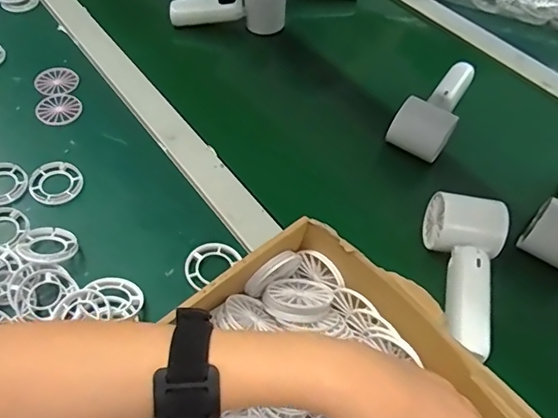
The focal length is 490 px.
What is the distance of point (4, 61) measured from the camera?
584 millimetres

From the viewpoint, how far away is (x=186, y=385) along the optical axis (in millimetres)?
249

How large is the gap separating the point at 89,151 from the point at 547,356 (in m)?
0.830

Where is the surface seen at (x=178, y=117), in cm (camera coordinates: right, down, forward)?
(-11.7, -10.4, 55.2)

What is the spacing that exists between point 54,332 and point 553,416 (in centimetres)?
89.6

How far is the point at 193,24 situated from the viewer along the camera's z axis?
0.666 metres

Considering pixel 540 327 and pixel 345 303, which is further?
pixel 540 327

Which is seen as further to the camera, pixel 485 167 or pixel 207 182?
pixel 485 167

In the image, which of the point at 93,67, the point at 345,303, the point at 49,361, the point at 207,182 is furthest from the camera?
the point at 93,67

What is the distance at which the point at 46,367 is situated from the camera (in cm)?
24.5

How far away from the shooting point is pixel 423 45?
46.93 inches

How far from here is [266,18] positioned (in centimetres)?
67.4

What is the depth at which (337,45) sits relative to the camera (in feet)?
3.918

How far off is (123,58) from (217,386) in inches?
19.46

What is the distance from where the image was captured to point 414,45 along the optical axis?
1.195 metres

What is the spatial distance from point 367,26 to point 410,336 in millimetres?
966

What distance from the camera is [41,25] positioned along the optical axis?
631mm

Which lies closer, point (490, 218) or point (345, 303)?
point (345, 303)

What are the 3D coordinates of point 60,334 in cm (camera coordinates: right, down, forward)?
(-12.2, 7.0, 25.9)

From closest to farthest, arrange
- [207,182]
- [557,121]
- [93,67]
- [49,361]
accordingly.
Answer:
[49,361]
[207,182]
[93,67]
[557,121]

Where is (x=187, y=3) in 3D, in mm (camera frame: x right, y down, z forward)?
(-127, -279, 659)

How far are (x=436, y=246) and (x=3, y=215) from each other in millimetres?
405

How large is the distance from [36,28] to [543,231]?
63.3 cm
